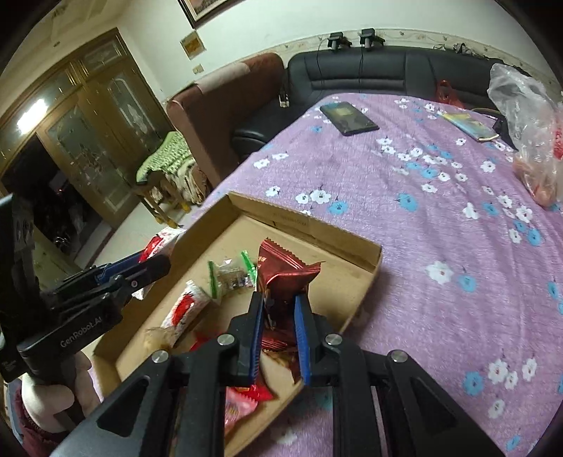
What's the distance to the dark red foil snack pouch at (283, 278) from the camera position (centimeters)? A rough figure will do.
12 centimeters

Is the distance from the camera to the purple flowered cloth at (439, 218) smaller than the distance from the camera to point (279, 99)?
Yes

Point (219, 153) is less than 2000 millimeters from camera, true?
Yes

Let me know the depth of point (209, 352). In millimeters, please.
70 millimeters

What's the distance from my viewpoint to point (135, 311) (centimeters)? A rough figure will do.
22 centimeters

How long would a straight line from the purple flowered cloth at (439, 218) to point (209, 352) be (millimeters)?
242 millimeters

